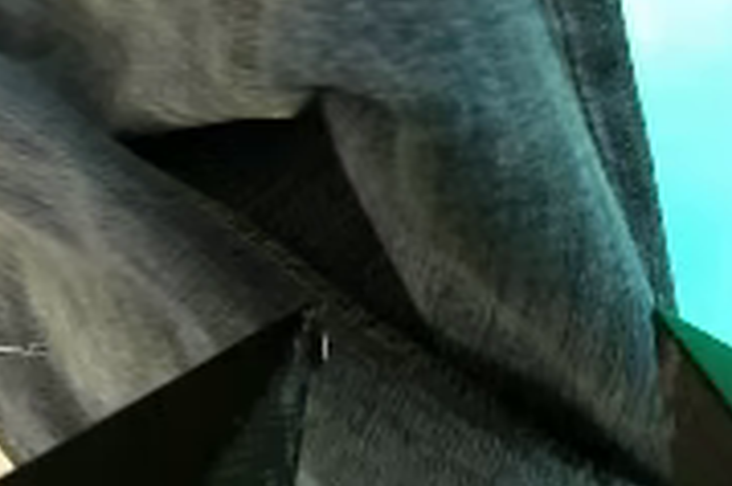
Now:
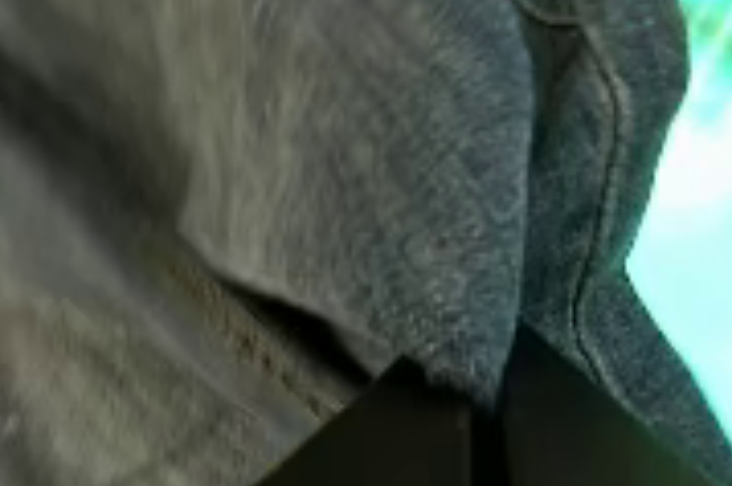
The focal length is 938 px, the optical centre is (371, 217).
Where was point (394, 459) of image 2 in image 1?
on the gripper
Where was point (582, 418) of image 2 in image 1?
on the gripper
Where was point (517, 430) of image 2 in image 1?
on the gripper
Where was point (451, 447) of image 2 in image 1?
on the gripper
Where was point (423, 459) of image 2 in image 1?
on the gripper
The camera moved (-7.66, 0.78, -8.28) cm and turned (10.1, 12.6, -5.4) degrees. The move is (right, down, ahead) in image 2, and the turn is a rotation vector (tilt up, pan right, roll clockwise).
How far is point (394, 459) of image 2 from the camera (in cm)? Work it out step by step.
Match in image 1: it moves with the camera, so can't triangulate
Depth by eye ≈ 10.7 cm
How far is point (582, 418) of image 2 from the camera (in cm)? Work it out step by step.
Match in image 1: it moves with the camera, so can't triangulate
Depth by eye ≈ 11.8 cm
